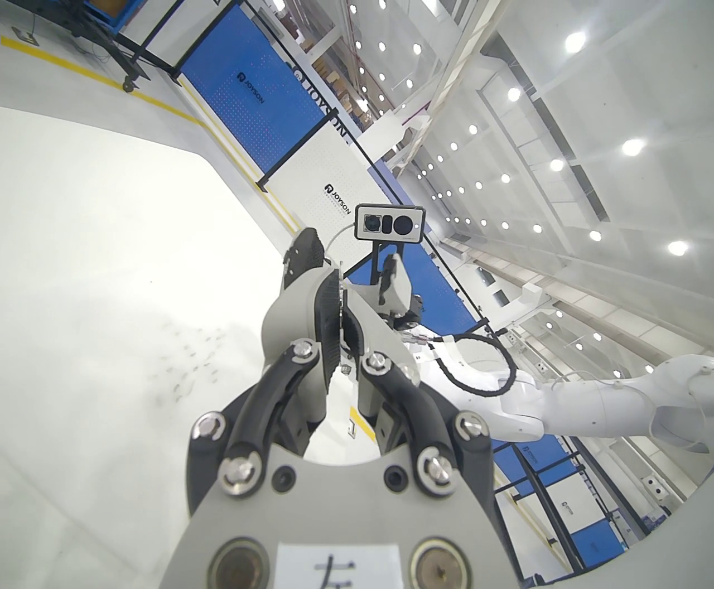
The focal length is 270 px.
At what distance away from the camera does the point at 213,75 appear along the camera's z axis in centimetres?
255.1

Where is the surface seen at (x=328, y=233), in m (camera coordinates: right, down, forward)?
(-0.217, -0.708, 3.090)

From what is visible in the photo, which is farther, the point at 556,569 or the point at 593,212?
the point at 593,212

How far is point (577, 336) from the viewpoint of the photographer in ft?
20.22

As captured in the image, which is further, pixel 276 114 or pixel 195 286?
pixel 276 114

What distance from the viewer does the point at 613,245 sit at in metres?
5.88

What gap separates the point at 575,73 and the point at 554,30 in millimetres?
834

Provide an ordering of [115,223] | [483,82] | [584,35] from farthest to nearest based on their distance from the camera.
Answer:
[483,82], [584,35], [115,223]

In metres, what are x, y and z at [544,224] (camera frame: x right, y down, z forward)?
(5.314, -1.889, 6.992)

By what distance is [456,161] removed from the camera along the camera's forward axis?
25.374 feet

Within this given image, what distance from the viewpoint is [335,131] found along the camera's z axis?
2.67 m

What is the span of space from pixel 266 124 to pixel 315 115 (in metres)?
0.51

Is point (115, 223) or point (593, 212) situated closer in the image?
point (115, 223)

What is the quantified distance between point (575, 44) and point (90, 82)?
6691mm

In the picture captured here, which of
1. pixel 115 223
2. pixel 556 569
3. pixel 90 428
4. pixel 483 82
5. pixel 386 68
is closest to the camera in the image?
pixel 90 428

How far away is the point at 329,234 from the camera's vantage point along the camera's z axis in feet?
10.15

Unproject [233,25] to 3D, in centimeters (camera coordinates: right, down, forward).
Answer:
(-109.6, -259.0, 237.4)

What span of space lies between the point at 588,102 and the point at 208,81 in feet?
21.12

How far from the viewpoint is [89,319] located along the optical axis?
0.21m

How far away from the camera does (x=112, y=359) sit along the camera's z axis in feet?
0.69

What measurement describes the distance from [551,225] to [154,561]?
8.96 m

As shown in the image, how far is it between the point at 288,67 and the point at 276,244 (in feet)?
5.73

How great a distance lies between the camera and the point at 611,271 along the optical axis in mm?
6001
